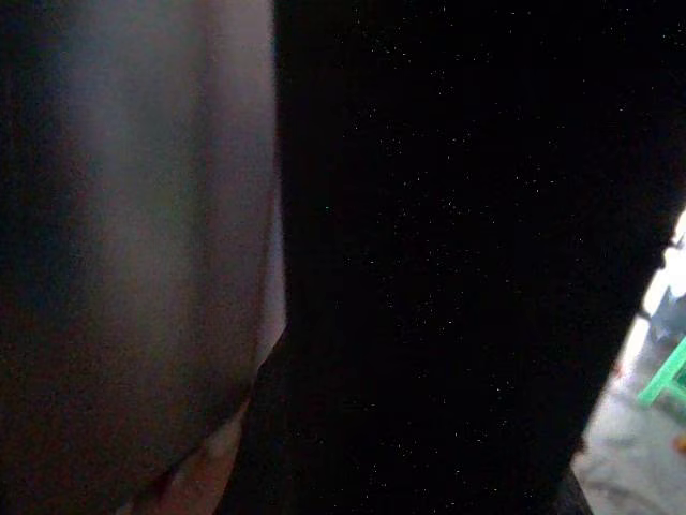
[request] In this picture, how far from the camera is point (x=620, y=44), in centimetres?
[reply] approx. 6.3 cm
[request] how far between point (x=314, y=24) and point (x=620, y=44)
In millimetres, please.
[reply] approx. 47 mm
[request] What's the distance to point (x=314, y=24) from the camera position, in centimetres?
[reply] approx. 7.4 cm
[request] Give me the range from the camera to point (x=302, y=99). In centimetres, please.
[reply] approx. 7.7 cm
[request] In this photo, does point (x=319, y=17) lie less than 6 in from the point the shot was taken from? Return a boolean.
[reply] true
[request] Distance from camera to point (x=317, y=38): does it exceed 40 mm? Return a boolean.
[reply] true
